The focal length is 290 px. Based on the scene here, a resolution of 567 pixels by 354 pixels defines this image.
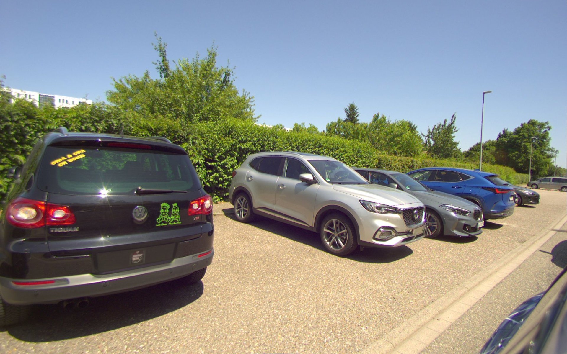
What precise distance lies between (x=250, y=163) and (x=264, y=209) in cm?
123

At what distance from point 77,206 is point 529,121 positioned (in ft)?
305

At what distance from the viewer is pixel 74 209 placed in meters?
2.24

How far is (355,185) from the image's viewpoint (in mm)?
5112

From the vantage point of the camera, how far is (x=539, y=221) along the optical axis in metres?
10.1

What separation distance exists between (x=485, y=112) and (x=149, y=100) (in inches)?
1085

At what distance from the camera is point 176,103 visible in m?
10.1

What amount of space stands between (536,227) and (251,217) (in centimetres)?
885

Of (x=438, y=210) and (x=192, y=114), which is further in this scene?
(x=192, y=114)

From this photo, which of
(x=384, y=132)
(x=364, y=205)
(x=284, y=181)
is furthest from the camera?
(x=384, y=132)

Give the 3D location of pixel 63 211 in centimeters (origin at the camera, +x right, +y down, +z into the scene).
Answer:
(-161, 27, 218)

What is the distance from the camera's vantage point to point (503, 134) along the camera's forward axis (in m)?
73.5

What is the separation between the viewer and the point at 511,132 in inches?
2850

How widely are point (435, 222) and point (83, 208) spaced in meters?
6.62

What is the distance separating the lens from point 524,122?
71.2 m

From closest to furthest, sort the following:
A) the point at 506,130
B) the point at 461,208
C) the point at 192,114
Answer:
the point at 461,208, the point at 192,114, the point at 506,130

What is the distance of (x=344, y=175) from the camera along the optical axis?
6.23 meters

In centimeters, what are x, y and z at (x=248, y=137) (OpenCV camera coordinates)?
(-102, -113, 947)

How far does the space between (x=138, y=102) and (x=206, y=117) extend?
2.34 m

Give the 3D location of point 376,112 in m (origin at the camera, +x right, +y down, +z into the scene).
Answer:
(5.96, -3.62, 18.07)

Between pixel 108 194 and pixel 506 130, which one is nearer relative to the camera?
pixel 108 194

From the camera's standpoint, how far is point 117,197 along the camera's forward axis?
7.52 ft

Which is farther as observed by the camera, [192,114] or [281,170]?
[192,114]
